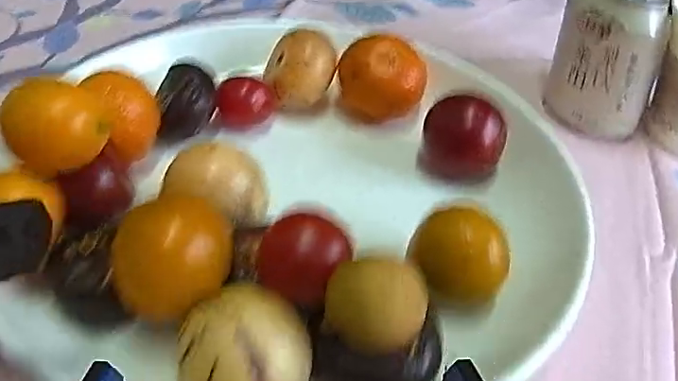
open gripper how much for the orange seen at 384,78? Roughly is fine. Tell me briefly. Answer: Looks like 2 inches.
Distance of the plate from the lens? Roughly is fine. Tell me briefly. Answer: Close to 11 inches.
Roughly how far is the orange seen at 384,78 from the red tomato seen at 247,99 in the actual scene? Roughly is fine. Tell me briefly. Answer: Estimated: 3 inches.
